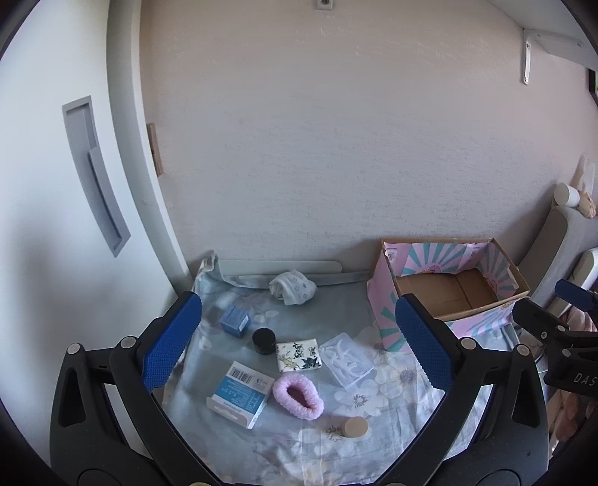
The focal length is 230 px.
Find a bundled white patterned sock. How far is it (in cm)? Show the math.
Position in the image: (292, 286)
Edges: (276, 276), (308, 300)
Apparent span = √((308 - 276)² + (300 - 276)²) = 40 px
True span ≈ 7.2 cm
Distance from the camera = focal length · true span / apparent span = 230 · 7.2 / 40 = 41.4 cm
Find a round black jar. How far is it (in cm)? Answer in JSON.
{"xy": [264, 340], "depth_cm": 31.9}
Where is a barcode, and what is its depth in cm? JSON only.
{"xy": [241, 374], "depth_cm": 27.5}
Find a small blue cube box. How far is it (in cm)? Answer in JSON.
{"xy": [234, 320], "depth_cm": 33.5}
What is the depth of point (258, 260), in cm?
43.9
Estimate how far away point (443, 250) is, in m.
0.387
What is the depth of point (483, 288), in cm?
38.1
